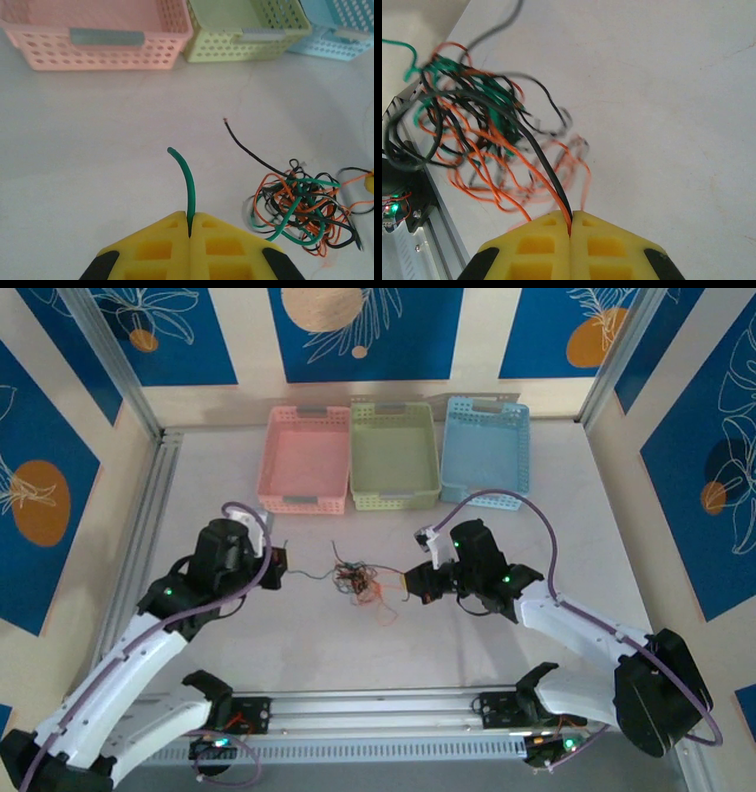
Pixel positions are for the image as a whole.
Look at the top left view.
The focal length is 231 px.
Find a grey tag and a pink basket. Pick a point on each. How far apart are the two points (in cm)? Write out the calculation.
Grey tag: at (106, 36), depth ≈ 25.0 cm
Pink basket: at (35, 55), depth ≈ 26.7 cm
Offset across the image ≈ 9.1 cm
Depth offset = 26.7 - 25.0 = 1.7 cm
Straight-line distance = √(offset across the image² + depth offset²) = √(9.1² + 1.7²) = 9.3 cm
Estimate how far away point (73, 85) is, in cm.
30.7
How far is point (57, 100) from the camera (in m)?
0.294
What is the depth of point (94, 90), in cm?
31.3
